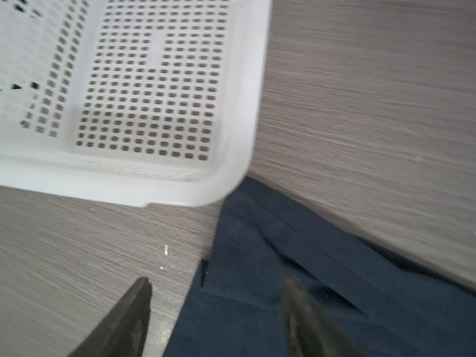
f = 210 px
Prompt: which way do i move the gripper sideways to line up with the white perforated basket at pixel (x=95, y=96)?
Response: left

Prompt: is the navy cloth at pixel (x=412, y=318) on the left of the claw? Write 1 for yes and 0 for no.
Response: 0

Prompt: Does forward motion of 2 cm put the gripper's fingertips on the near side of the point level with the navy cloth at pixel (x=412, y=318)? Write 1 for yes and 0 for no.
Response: 1

